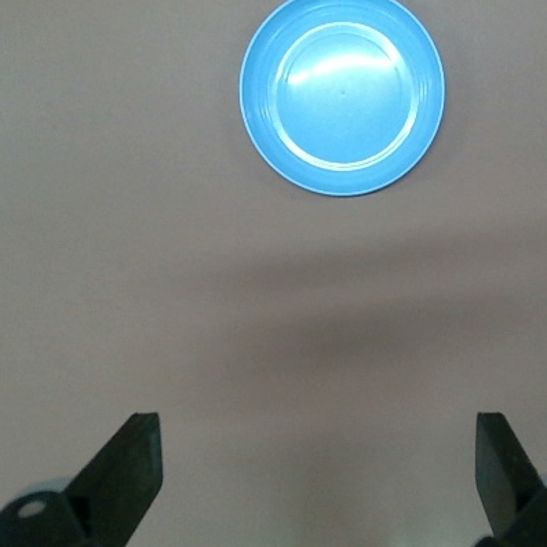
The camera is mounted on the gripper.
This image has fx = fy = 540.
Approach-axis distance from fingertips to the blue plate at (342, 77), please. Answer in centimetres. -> Approx. 38.2 cm
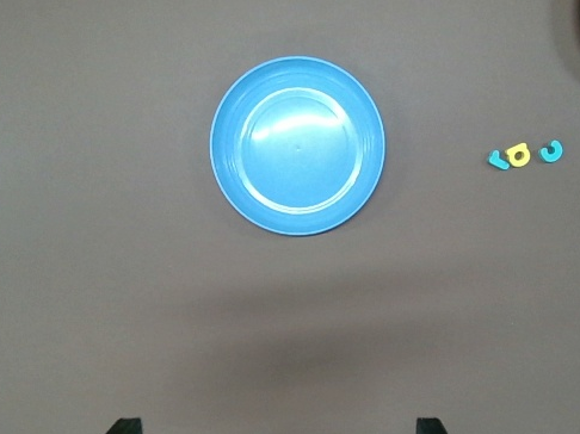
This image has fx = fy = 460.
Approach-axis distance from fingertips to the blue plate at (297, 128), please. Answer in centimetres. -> Approx. 38.9 cm
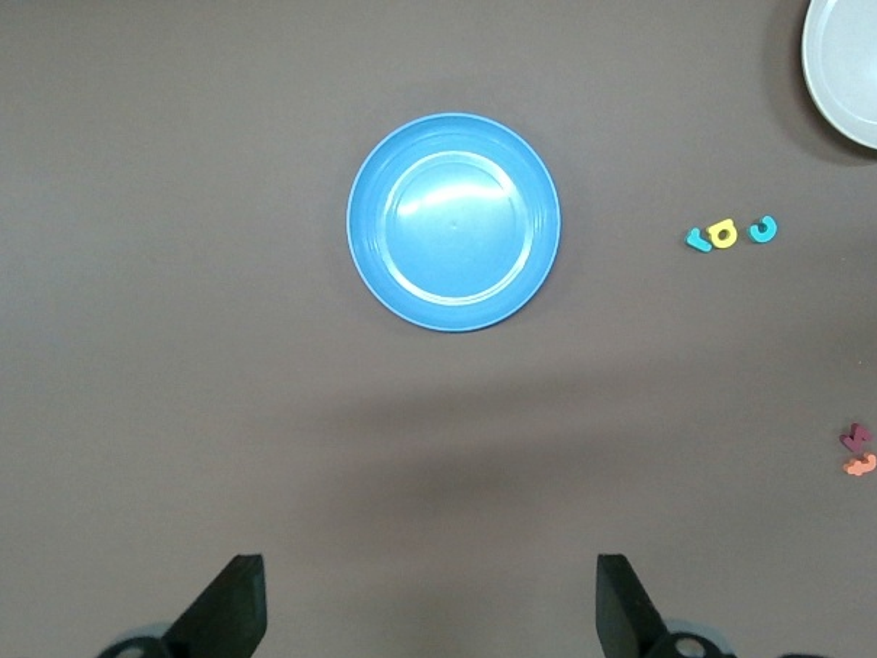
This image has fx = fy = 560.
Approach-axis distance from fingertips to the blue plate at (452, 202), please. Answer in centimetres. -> Approx. 38.7 cm
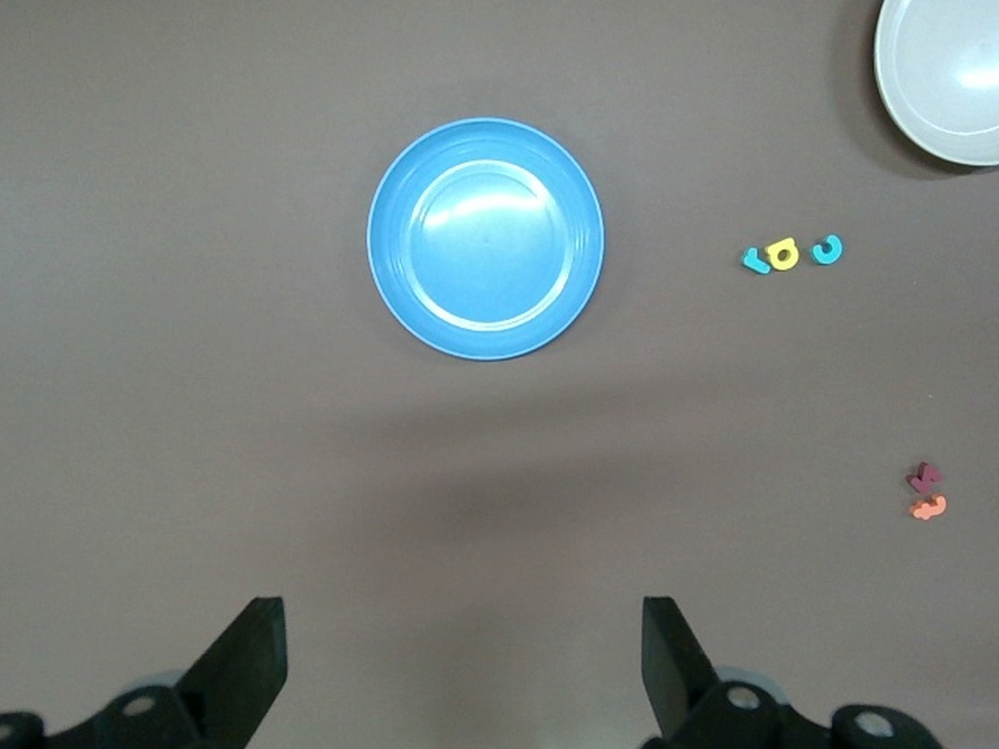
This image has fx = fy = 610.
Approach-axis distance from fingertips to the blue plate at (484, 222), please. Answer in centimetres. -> Approx. 37.2 cm
